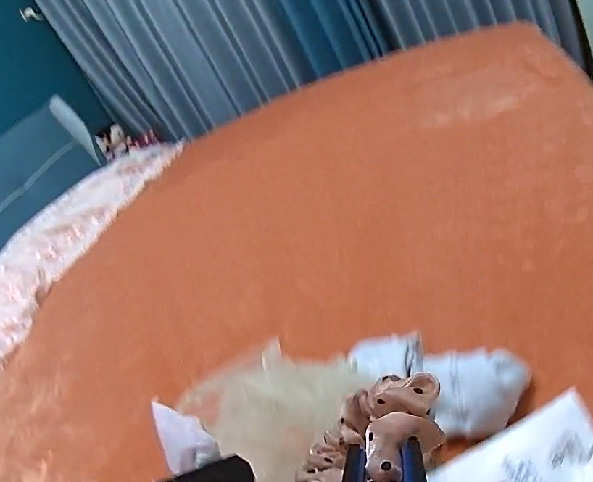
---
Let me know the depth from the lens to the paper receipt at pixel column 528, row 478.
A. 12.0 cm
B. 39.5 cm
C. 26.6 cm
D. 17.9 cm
D.
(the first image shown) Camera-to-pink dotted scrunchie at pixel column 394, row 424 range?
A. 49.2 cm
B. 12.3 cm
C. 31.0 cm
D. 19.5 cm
B.
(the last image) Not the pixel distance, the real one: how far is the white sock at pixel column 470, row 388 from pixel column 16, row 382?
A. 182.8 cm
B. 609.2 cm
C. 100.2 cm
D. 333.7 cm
C.
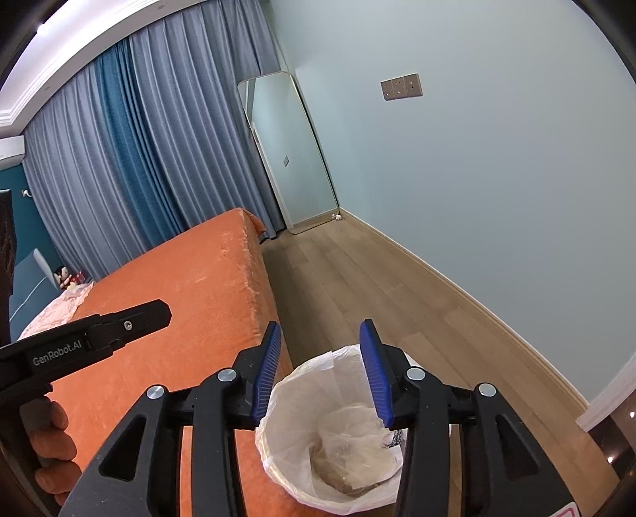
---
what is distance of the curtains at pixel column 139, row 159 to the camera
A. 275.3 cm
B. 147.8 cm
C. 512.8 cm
B.
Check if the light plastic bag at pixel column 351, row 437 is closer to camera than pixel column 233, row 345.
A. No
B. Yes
B.
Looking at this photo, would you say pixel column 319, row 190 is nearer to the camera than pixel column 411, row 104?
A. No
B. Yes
A.
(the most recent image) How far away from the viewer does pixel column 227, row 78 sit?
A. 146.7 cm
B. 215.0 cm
A.
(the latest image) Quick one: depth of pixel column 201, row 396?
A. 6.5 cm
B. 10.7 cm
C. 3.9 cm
A.
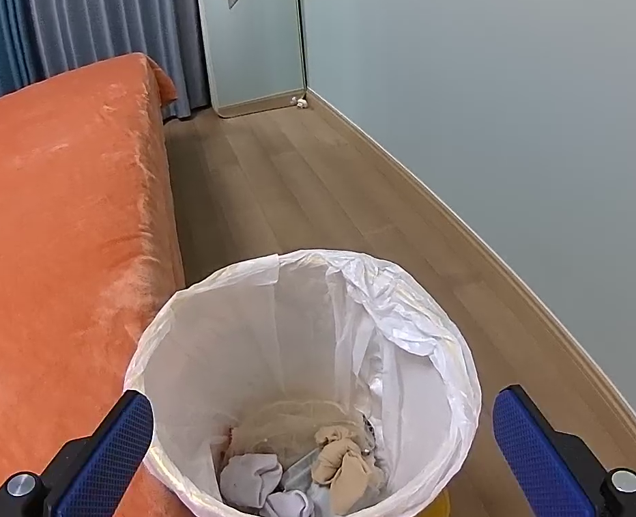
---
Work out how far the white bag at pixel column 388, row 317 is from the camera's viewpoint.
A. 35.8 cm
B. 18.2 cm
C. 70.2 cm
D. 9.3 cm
A.
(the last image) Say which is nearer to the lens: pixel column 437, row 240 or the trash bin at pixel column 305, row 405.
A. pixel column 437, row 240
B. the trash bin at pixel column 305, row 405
B.
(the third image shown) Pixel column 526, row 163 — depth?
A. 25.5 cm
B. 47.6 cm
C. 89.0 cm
C.
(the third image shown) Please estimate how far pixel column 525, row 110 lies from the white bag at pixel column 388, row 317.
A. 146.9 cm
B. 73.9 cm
B.
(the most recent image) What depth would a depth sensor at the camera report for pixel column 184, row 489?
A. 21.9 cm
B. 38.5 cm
A.
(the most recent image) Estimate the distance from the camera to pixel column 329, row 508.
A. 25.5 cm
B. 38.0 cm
B.
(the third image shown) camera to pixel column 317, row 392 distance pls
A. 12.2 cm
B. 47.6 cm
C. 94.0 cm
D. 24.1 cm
B.
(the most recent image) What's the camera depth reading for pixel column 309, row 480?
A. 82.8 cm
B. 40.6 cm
B.
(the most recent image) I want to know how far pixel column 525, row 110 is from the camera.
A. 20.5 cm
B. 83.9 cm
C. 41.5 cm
B.
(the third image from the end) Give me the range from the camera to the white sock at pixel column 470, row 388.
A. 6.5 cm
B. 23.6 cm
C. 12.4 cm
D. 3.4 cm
B.
